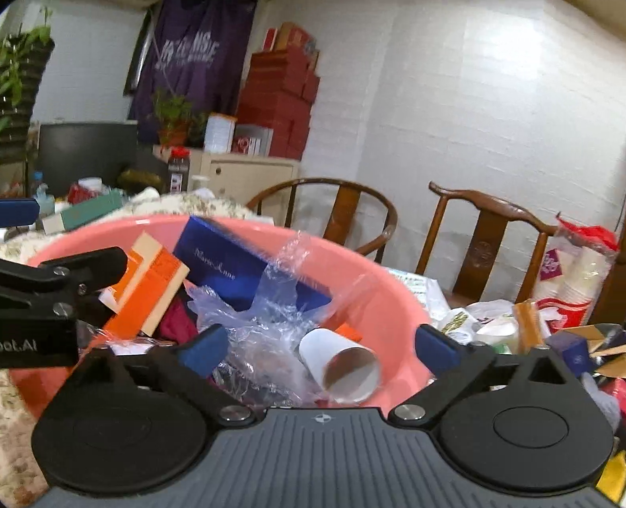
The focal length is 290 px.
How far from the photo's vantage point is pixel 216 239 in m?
0.281

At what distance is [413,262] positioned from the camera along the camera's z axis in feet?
4.565

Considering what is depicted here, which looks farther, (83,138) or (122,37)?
(122,37)

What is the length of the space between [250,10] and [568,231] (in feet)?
6.727

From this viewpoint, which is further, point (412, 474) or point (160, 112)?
point (160, 112)

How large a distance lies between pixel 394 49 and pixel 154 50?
1.288 meters

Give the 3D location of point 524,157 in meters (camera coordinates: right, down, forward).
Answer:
(0.931, -0.431, 1.025)

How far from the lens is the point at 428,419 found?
5.3 centimetres

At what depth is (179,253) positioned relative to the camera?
27.9 centimetres

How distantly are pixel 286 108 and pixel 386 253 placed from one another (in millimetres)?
887

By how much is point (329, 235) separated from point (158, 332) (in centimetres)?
128.0

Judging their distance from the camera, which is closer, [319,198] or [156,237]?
[156,237]

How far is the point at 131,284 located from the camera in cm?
22.0

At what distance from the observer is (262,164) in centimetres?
132.4

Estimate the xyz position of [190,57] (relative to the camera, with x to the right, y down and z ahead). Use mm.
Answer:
(-698, -1097, 1297)

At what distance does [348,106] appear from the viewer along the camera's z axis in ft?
4.771

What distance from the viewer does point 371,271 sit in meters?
0.319

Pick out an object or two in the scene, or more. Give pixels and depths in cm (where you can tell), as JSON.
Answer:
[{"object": "blue box", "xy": [231, 268], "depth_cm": 28.3}, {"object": "paper cup", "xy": [341, 365]}, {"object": "pink basin", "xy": [398, 300], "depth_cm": 26.2}]
